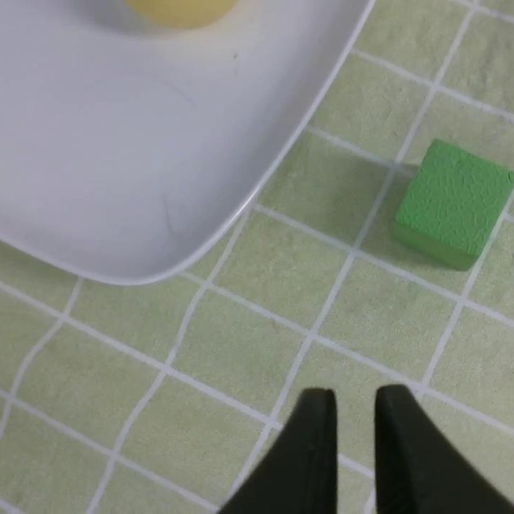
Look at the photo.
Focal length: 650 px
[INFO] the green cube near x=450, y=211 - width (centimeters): 3.4
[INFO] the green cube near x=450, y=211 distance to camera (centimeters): 23.7
